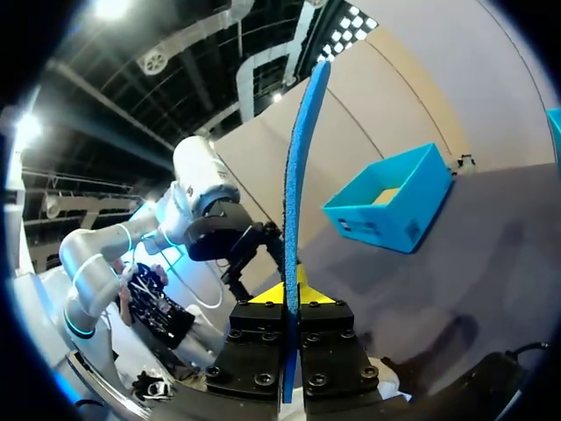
- Which has the larger distance to the camera, the spot at pixel 201,318 or the spot at pixel 360,119?
- The spot at pixel 360,119
- Please determine how far apart the spot at pixel 360,119 and the spot at pixel 201,318 are. A rough figure will do. Write numbers in words.
- Two hundred sixty-three centimetres
- Compare the depth of the spot at pixel 243,135 and the spot at pixel 195,74; which is closer to the camera?
- The spot at pixel 243,135
- How far does the spot at pixel 159,126 lie from the point of view of this shot? A rough figure will do. Write numbers in words.
- Three hundred eighty centimetres
- Say the depth of the spot at pixel 381,153. A rough figure will do. Write numbers in words.
- One hundred eighty-five centimetres
- how far away is the spot at pixel 172,82 from the camera in this shot
A rough figure will do. Write numbers in words.
- Two hundred eighty-three centimetres
